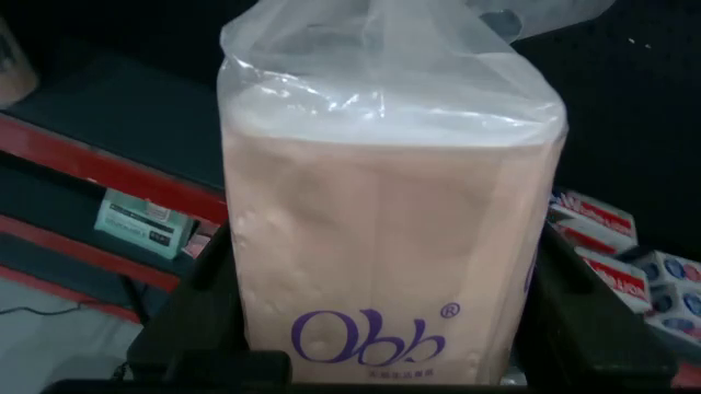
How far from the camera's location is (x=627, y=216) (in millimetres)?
419

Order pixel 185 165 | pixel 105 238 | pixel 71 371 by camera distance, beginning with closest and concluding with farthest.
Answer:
pixel 185 165 < pixel 105 238 < pixel 71 371

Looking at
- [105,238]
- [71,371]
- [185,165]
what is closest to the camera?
[185,165]

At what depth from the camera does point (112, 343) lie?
100.8 centimetres

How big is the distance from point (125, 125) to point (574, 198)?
0.52 meters

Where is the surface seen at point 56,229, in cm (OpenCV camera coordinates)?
(-58.1, 6.7, 72.7)

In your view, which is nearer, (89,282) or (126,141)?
(126,141)

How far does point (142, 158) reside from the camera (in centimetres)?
39.1

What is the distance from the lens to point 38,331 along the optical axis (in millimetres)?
1006

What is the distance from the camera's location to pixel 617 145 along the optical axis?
0.47 m

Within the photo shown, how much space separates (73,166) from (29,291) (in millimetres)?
936

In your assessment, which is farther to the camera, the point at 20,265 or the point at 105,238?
the point at 20,265

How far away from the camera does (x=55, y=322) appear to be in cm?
101.8

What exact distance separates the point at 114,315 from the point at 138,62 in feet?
2.84

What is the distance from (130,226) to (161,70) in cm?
39.7

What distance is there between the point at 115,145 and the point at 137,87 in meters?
0.09

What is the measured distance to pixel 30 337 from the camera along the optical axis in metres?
1.00

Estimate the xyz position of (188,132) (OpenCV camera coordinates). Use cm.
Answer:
(-18.2, -7.3, 42.0)

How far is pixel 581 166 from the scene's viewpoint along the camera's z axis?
0.47 meters

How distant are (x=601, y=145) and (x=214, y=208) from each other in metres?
0.49

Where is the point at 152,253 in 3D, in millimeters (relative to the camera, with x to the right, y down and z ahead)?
(-390, 116, 730)

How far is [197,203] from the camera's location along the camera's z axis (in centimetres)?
39.6

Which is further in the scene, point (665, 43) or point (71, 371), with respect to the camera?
point (71, 371)
